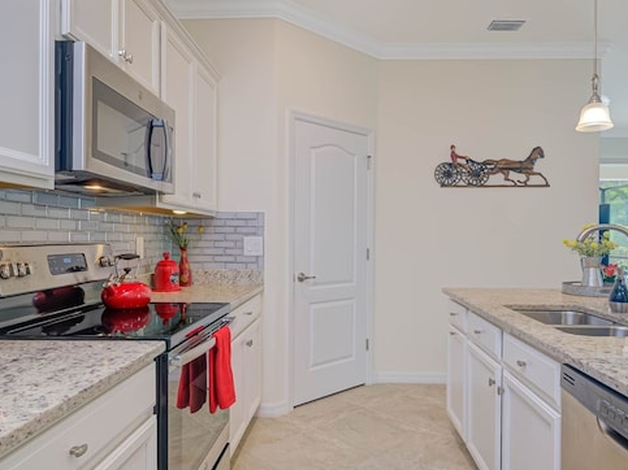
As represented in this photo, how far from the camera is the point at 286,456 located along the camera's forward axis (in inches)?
102

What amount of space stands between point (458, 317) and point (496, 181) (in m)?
1.68

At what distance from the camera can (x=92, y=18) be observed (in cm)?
160

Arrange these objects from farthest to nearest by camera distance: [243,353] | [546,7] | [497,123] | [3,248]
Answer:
1. [497,123]
2. [546,7]
3. [243,353]
4. [3,248]

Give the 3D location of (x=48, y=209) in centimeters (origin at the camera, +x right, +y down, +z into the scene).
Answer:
(-106, -10, 193)

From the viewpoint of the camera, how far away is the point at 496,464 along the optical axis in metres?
1.95

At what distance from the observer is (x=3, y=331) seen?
1523 mm

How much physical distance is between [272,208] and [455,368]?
4.98 ft

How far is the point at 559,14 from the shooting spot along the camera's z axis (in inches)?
126

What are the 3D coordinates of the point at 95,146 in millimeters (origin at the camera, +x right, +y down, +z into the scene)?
(-698, -286, 1538)

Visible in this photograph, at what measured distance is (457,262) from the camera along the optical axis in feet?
12.7

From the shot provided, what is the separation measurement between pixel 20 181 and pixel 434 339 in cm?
327

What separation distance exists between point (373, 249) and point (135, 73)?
236 cm

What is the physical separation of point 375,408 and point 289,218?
144 cm

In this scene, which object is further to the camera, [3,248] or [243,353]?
[243,353]

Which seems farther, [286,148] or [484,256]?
[484,256]

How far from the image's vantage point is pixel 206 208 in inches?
114

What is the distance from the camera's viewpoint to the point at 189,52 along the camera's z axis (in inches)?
101

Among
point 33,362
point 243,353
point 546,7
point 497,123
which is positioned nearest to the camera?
point 33,362

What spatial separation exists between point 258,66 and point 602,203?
6.12 meters

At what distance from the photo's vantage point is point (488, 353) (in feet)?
6.80

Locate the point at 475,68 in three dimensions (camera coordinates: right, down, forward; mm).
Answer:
(1338, -1385, 3823)

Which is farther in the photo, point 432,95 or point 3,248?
point 432,95
